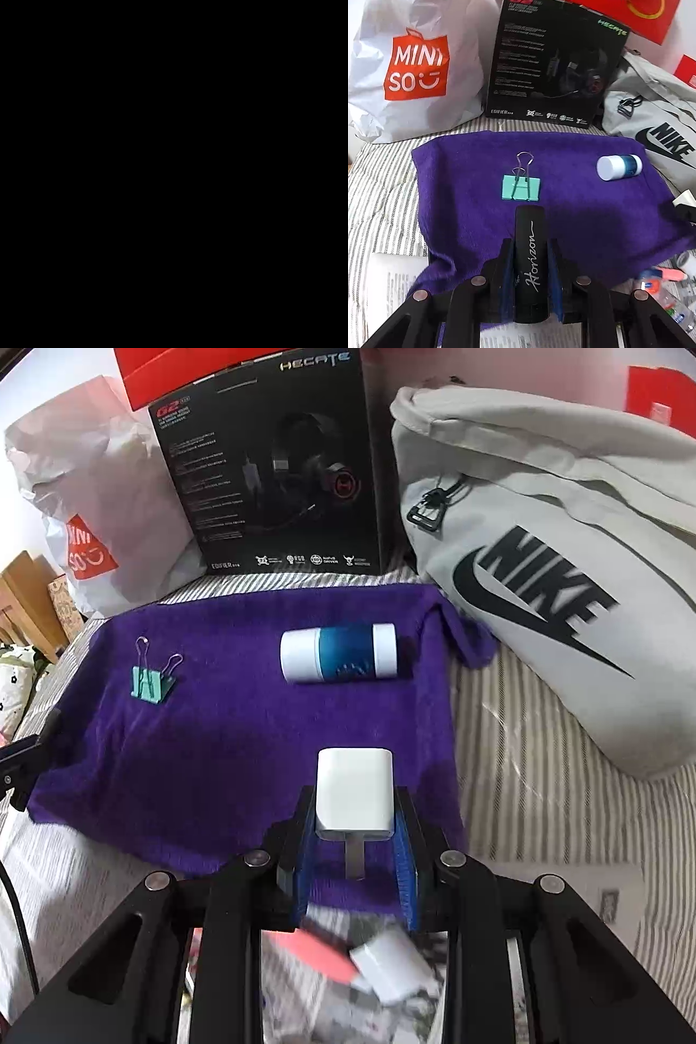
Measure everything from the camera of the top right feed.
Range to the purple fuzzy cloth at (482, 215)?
7.7 inches.
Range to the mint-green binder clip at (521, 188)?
8.5 inches.
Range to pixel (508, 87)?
11.7 inches.
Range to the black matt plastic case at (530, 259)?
4.2 inches.
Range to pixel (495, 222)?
7.5 inches.
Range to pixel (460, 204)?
7.8 inches.
